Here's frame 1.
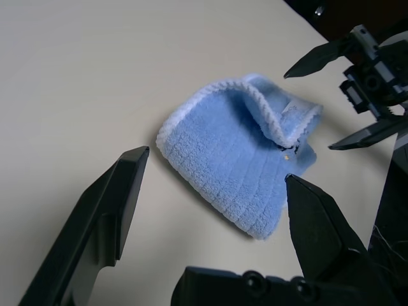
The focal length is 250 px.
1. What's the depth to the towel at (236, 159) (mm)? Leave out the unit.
233
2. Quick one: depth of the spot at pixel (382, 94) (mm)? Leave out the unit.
235
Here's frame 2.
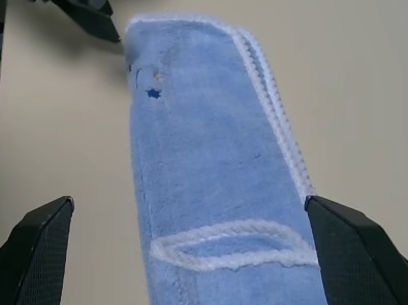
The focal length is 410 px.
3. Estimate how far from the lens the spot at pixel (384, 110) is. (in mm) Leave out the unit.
301
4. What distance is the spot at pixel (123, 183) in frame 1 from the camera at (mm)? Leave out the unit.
88
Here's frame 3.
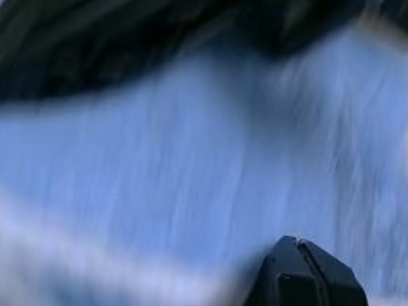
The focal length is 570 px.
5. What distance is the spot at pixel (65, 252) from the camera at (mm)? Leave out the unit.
132
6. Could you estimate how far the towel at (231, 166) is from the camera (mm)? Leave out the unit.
160
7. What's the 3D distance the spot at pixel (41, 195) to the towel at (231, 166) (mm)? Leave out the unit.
51
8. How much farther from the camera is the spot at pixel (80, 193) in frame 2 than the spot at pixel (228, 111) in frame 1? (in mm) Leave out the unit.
39
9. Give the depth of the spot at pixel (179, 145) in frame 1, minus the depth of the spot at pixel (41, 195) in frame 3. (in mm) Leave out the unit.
71
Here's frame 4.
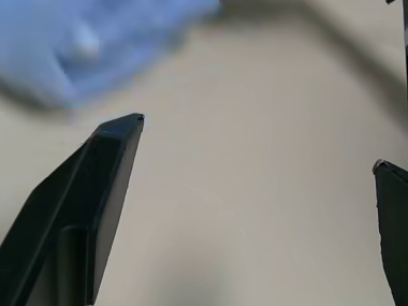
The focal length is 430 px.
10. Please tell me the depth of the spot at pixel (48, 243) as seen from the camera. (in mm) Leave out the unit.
76
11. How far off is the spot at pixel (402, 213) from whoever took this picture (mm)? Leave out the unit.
104
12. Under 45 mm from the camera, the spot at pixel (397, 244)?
no
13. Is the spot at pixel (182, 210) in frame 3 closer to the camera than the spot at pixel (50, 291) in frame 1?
no
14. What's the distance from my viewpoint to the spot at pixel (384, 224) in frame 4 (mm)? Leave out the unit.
112
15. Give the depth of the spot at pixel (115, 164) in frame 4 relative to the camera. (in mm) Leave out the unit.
96
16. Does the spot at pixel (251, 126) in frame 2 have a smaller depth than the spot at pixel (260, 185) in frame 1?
no
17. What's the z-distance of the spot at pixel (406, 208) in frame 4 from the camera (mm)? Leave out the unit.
103
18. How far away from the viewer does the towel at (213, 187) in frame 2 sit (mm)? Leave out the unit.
266
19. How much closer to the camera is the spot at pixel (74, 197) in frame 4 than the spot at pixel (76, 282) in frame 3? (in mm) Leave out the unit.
43
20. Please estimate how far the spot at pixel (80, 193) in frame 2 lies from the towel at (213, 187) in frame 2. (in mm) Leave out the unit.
100
